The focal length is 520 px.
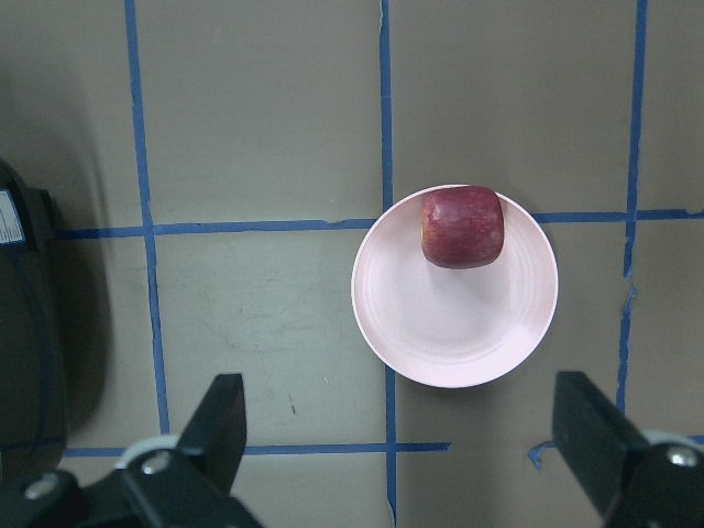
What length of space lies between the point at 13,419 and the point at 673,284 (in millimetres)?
627

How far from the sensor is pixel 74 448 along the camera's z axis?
21.58 inches

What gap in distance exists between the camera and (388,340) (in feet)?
1.68

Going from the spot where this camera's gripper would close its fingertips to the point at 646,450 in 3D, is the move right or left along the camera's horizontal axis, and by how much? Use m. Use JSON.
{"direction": "right", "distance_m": 0.049}

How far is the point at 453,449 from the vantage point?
545mm

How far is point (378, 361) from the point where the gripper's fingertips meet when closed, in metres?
0.38

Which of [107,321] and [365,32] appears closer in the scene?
[365,32]

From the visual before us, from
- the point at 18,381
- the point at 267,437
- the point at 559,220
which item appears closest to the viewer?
the point at 18,381

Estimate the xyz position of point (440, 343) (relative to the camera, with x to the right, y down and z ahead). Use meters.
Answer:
(0.080, 0.083, 0.521)

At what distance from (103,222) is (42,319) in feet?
0.35

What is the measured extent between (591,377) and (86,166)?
0.55 metres

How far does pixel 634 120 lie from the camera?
19.44 inches

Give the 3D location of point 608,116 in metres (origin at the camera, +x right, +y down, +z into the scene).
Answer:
(0.238, -0.140, 0.493)

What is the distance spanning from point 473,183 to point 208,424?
0.43 meters

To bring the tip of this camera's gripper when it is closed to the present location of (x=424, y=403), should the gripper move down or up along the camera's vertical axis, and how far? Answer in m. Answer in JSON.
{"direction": "down", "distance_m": 0.109}

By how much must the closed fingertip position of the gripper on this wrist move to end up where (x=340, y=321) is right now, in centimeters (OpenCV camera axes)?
(-3.2, 2.3, 36.7)

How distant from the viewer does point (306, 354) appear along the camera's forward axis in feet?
1.74

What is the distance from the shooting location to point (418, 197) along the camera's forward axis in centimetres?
48.0

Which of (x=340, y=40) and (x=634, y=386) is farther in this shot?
(x=634, y=386)

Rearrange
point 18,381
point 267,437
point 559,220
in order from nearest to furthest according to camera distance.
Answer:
point 18,381 → point 559,220 → point 267,437

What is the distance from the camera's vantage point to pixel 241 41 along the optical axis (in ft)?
1.60

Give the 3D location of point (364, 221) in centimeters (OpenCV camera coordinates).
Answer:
(0.4, -4.0, 51.1)

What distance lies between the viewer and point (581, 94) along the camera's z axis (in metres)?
0.49

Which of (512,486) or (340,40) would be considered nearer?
(340,40)

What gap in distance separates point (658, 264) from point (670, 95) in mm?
164

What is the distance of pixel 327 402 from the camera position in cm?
53.9

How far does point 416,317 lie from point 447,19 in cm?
28.7
